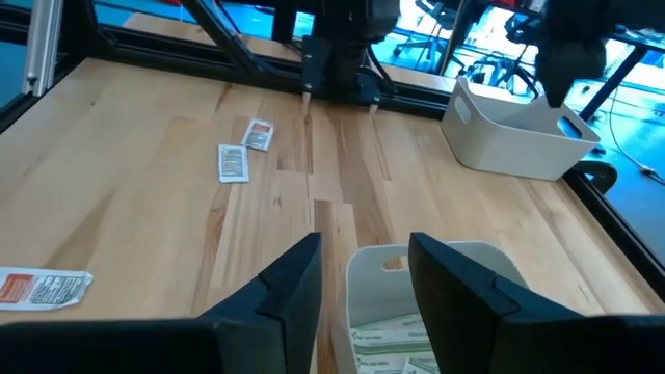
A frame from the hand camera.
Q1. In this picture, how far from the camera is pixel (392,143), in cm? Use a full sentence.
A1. In camera coordinates, pixel (392,143) has a depth of 48.9 centimetres.

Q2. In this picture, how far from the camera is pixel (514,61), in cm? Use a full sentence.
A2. In camera coordinates, pixel (514,61) has a depth of 299.6 centimetres.

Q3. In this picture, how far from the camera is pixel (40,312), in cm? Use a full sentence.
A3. In camera coordinates, pixel (40,312) has a depth of 23.2 centimetres.

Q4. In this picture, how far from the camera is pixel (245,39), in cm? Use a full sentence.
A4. In camera coordinates, pixel (245,39) has a depth of 60.5 centimetres.

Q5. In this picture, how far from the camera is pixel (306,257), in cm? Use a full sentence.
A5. In camera coordinates, pixel (306,257) has a depth of 8.5 centimetres.

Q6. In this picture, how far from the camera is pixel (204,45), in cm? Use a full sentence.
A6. In camera coordinates, pixel (204,45) has a depth of 52.2 centimetres.

